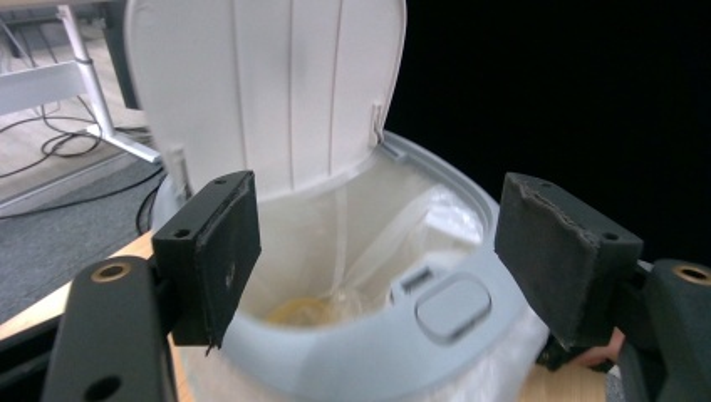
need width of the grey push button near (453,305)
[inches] Somewhere near 0.8 inches.
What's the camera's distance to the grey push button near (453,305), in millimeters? Approximately 167 millimeters.
